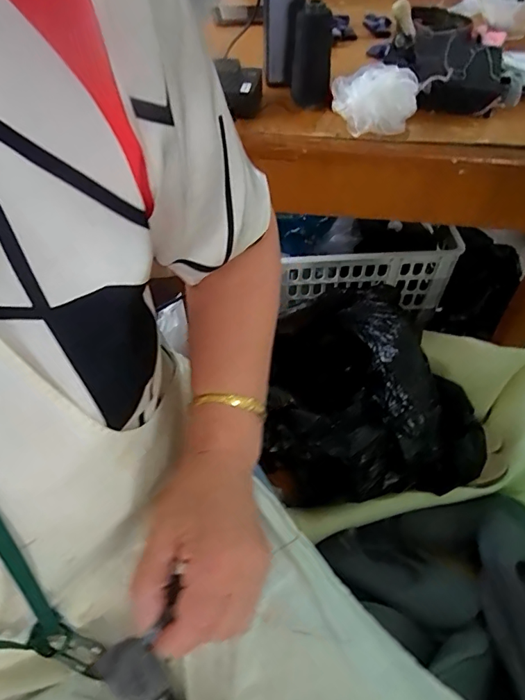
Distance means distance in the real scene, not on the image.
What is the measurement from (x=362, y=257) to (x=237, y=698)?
74.2 cm

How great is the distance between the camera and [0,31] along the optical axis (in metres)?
0.159

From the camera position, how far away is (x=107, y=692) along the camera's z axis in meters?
0.381

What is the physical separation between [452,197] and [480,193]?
0.108 feet

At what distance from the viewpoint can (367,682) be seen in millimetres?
336

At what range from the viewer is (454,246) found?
35.98 inches

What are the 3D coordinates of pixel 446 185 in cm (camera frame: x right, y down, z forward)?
(22.6, -20.1, 57.3)

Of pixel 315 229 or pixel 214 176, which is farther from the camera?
pixel 315 229

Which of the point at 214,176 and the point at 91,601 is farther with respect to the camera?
the point at 91,601

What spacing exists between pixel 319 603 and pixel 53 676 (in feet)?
0.690

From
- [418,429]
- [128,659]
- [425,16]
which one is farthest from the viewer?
[425,16]

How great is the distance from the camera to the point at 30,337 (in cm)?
19.9

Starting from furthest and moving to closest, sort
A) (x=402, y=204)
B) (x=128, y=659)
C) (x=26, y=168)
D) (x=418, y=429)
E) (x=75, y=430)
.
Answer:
(x=418, y=429) > (x=402, y=204) > (x=128, y=659) > (x=75, y=430) > (x=26, y=168)

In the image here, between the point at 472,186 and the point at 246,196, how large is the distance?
0.374m

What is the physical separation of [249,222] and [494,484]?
66.6 centimetres

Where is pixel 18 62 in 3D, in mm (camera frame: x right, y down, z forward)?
(-86, -101, 164)

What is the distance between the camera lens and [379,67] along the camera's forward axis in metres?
0.561

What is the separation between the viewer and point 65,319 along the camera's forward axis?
0.203 meters

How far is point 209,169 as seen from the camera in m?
0.283

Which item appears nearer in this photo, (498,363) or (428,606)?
(428,606)

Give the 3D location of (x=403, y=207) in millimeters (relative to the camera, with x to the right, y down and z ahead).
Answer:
(183, -184, 606)

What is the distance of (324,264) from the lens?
3.077 feet

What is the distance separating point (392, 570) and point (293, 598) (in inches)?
16.70
